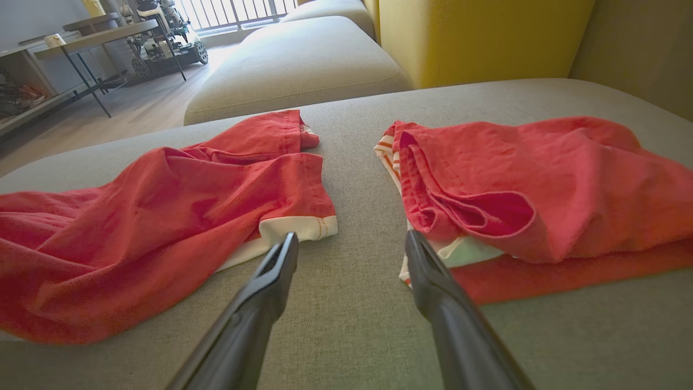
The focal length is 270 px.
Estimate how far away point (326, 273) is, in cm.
18.5
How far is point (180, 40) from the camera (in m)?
2.525
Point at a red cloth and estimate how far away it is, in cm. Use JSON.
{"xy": [114, 247], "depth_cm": 17.3}
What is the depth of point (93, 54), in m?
2.382
